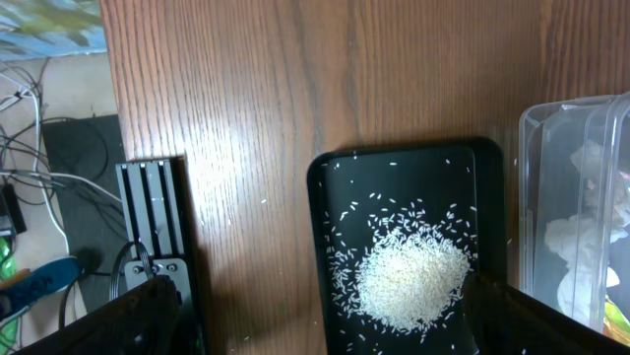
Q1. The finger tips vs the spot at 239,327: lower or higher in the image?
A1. higher

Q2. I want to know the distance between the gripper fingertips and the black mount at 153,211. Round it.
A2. roughly 30 centimeters

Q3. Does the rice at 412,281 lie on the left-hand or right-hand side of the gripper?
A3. right

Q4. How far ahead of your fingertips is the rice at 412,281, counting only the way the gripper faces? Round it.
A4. roughly 20 centimeters

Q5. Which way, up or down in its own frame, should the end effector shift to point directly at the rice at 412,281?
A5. down

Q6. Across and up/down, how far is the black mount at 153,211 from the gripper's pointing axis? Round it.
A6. 18 centimeters to the left, then 11 centimeters down

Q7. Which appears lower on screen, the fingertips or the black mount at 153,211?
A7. the fingertips

